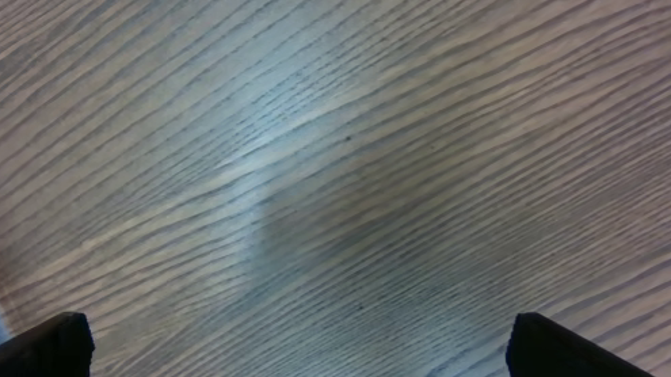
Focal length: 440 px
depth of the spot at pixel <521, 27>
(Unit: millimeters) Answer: 248 mm
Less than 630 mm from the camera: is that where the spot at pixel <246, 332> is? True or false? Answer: true
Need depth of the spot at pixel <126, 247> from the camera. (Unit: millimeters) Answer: 253 mm
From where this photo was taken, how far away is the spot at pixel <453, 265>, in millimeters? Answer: 259 mm
